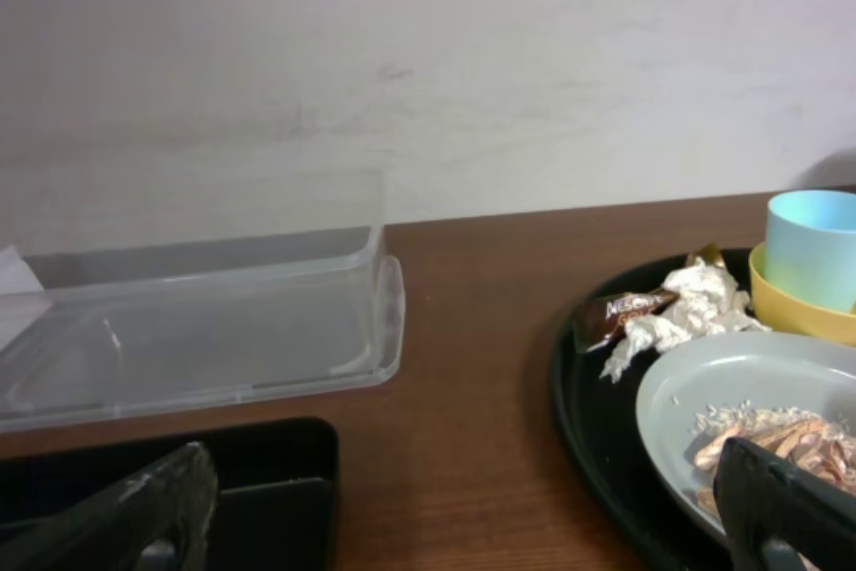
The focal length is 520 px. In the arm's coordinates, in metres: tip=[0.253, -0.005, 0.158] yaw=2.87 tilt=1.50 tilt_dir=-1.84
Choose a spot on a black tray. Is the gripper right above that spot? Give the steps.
Black tray: pixel (593, 403)
Going straight down, the gripper lands: below the picture
Error right in the picture ~ 0.070 m
Error up in the picture ~ 0.190 m
Picture right, in the arm's axes = (cos(yaw), sin(yaw)) = (cos(2.87), sin(2.87)) = (-0.963, 0.268)
Picture up, in the arm's axes = (-sin(yaw), cos(yaw)) = (-0.268, -0.963)
Move = error right * picture right + error up * picture up = 0.070 * (-0.963, 0.268) + 0.190 * (-0.268, -0.963) = (-0.118, -0.164) m
Goal = tip + move = (0.253, -0.005) + (-0.118, -0.164) = (0.135, -0.169) m
Length of the move = sqrt((-0.118)**2 + (-0.164)**2) = 0.202 m
Lined up (within 0.02 m)? 0.202 >= 0.02, so no
